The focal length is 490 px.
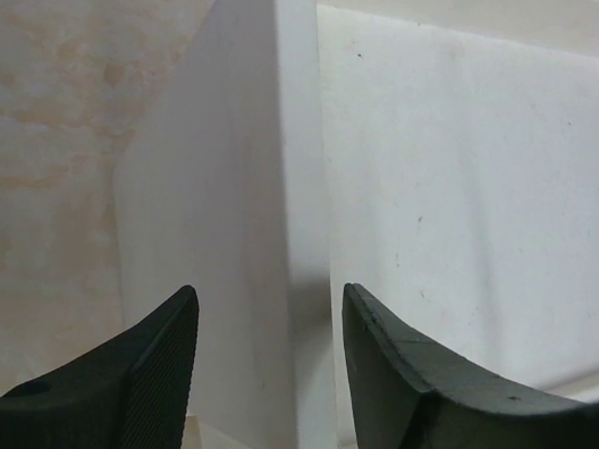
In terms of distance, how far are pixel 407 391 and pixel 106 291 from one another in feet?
1.066

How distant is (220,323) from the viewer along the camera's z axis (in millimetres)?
194

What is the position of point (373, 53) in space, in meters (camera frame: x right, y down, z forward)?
(0.033, -0.076, 0.221)

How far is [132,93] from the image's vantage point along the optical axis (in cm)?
39.6

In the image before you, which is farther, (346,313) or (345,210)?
(345,210)

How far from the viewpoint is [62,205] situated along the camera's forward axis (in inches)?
13.95

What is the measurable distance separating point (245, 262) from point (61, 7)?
32.7 cm

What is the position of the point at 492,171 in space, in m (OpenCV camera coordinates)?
(0.093, -0.025, 0.242)

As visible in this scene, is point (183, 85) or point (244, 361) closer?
point (244, 361)

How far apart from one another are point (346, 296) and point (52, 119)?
31.7 centimetres

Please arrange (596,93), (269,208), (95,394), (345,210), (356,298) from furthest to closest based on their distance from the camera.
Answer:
(596,93)
(345,210)
(269,208)
(356,298)
(95,394)

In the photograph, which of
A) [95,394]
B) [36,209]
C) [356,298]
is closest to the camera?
[95,394]

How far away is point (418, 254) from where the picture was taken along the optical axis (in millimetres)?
218

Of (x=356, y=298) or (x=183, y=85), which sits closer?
(x=356, y=298)

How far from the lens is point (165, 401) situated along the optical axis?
0.317 feet

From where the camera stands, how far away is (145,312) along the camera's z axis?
0.301 meters

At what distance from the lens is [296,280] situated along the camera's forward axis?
0.486ft

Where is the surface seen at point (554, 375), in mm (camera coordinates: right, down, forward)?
(123, 73, 242)

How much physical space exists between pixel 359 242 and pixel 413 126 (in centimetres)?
6.1

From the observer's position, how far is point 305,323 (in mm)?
148

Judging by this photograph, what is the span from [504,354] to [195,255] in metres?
0.149

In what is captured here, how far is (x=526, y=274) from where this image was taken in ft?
0.798

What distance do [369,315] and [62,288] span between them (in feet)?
0.976
